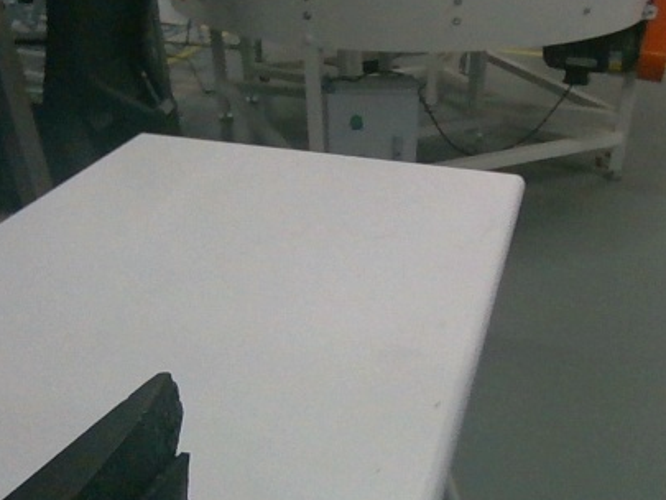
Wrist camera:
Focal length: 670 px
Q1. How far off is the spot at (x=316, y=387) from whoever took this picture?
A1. 0.467 metres.

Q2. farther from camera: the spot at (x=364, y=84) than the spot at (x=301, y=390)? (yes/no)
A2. Yes.

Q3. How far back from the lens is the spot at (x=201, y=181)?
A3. 0.765 metres.

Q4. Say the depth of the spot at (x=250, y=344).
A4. 0.514 metres.

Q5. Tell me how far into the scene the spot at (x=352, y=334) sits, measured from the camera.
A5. 0.514 metres.

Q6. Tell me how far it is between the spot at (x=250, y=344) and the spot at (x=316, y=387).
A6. 0.073 metres.

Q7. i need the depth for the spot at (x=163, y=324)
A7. 0.544 metres.

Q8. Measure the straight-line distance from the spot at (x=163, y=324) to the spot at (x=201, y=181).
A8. 0.260 metres.

